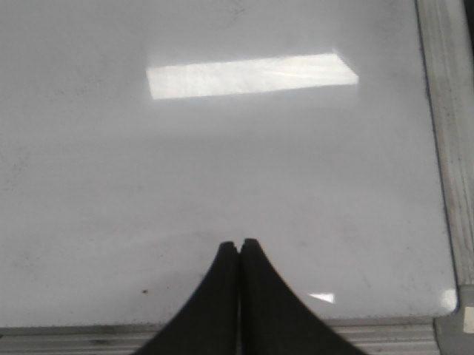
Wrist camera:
1. What is the fingertip distance to the frame strip near (444, 111)? Answer in a sentence.
Distance from the claw tips to the frame strip near (444, 111) is estimated at 11.2 centimetres.
2. What is the fingertip distance to the whiteboard near (111, 186)? Answer in a sentence.
Distance from the claw tips to the whiteboard near (111, 186) is estimated at 7.3 centimetres.
